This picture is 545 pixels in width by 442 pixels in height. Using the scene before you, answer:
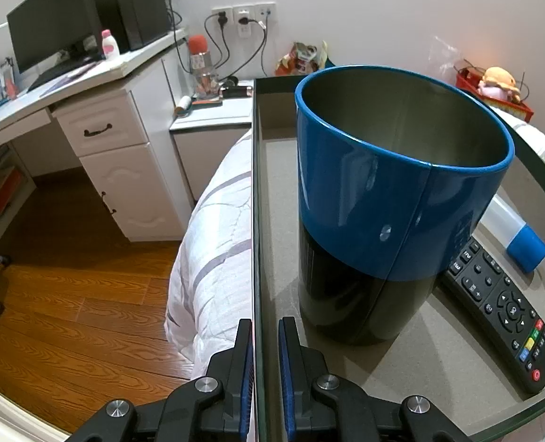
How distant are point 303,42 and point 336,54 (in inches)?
5.51

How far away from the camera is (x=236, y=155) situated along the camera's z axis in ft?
0.861

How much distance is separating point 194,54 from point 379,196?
1070 mm

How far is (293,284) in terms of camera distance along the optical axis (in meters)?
0.163

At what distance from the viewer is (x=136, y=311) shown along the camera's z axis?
0.916 meters

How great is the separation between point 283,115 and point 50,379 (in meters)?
1.159

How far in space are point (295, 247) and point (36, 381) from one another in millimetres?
1202

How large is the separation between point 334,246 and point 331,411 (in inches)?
1.96

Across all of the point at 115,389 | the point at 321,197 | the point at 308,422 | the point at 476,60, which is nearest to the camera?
the point at 308,422

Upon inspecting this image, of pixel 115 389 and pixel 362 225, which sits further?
pixel 115 389

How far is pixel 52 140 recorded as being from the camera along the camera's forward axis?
1377 mm

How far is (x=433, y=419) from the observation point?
2.12 inches

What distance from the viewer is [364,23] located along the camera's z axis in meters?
0.893

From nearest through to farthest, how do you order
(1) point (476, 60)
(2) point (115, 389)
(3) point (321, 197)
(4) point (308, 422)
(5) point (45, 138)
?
(4) point (308, 422)
(3) point (321, 197)
(2) point (115, 389)
(1) point (476, 60)
(5) point (45, 138)

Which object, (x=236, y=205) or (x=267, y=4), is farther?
(x=267, y=4)

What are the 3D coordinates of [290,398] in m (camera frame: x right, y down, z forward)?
(0.005, 0.049, 0.071)

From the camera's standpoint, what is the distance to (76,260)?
1097 millimetres

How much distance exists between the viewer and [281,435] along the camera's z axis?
105mm

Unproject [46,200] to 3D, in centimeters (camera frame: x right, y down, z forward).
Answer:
(-144.4, -17.6, 145.8)

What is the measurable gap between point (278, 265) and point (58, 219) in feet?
5.407

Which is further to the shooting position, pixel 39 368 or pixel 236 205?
pixel 39 368

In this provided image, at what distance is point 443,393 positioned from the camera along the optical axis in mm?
110

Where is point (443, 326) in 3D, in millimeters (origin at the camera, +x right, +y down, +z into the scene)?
(97, 56, 135)
